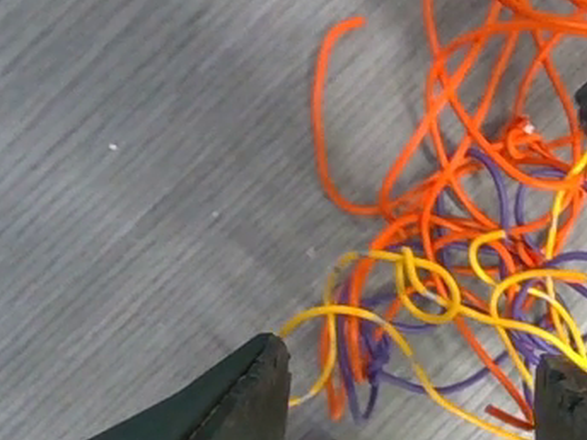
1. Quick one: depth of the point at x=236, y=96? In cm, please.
That's 17.3 cm.
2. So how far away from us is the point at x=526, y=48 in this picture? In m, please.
The camera is 0.177 m from the point at x=526, y=48.
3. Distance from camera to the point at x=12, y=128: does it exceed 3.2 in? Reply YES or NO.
YES
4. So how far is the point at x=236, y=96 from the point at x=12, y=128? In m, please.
0.047 m
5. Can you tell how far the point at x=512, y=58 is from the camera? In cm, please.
Roughly 17.7 cm from the viewpoint.
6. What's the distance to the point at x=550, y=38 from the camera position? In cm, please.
Its depth is about 17.6 cm.
